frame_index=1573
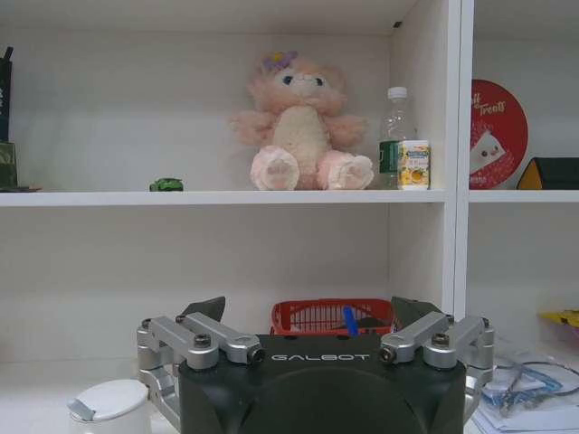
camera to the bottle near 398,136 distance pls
approximately 0.611 meters
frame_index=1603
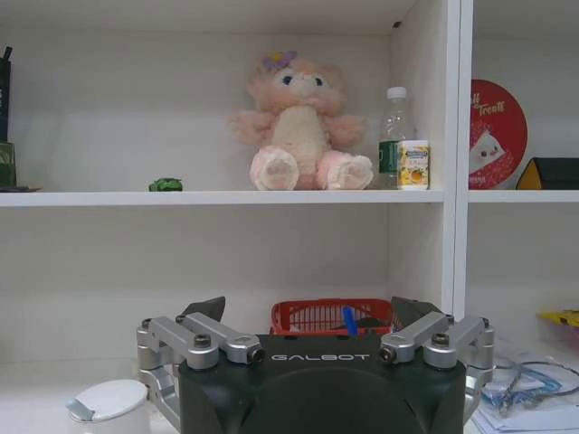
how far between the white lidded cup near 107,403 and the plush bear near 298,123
approximately 0.498 meters
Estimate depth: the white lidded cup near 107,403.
approximately 0.420 meters
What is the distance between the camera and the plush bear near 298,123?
approximately 0.626 meters
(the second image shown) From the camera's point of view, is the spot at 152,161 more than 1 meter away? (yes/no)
no
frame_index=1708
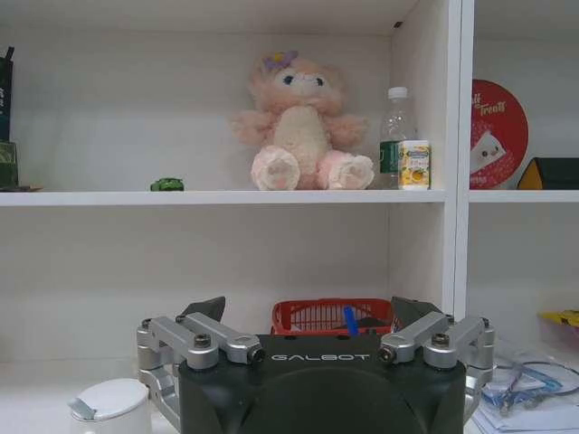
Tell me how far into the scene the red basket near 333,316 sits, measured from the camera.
approximately 0.767 meters
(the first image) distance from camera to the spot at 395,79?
approximately 0.719 meters
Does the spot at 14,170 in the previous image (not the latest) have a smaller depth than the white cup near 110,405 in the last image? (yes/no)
no
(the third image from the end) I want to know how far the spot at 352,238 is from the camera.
approximately 0.772 meters
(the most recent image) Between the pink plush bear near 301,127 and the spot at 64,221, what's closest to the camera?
the pink plush bear near 301,127
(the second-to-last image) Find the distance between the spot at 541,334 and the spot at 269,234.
approximately 0.675 meters
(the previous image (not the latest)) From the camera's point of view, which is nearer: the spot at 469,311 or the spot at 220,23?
the spot at 220,23
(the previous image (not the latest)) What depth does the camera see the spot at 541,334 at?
approximately 0.823 meters
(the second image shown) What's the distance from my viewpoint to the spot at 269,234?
approximately 0.758 meters
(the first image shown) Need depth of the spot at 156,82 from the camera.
approximately 0.718 meters
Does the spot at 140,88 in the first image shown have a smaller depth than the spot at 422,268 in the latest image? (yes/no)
no
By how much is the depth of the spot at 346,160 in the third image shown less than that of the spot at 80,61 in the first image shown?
0.149 meters
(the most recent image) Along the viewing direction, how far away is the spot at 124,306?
approximately 0.748 meters
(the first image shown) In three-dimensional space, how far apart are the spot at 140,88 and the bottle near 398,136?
approximately 0.515 meters
